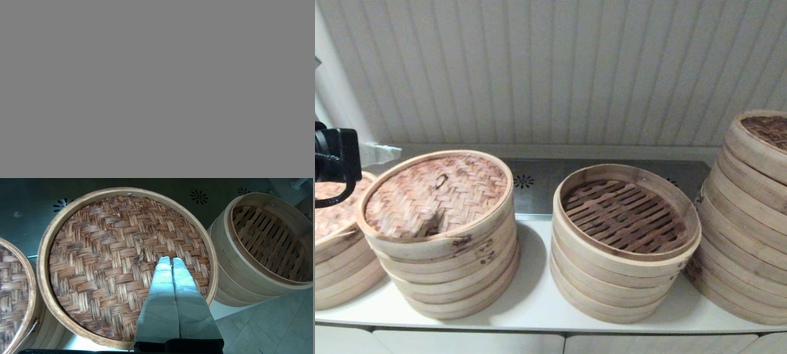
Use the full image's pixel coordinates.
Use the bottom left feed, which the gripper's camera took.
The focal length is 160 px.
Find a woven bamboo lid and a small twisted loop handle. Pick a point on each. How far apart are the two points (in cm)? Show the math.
Woven bamboo lid: pixel (127, 260), depth ≈ 23.0 cm
Small twisted loop handle: pixel (141, 251), depth ≈ 23.3 cm
Difference across the image ≈ 2.4 cm
Depth difference = 23.3 − 23.0 = 0.3 cm
Total distance = √(difference across the image² + depth difference²) = √(2.4² + 0.3²) = 2.4 cm
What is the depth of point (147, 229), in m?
0.26
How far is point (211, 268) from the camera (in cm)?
26.2
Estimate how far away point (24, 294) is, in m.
0.24
